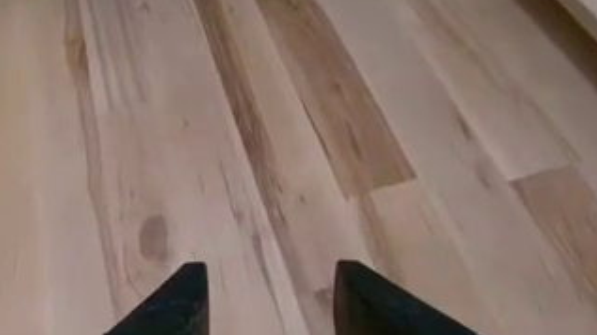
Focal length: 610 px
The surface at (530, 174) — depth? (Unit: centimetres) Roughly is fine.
36
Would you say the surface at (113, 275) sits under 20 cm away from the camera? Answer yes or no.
no
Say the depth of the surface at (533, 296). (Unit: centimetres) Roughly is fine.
31
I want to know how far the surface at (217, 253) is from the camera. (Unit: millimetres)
332
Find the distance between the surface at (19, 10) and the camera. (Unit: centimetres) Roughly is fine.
48
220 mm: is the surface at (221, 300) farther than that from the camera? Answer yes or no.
yes
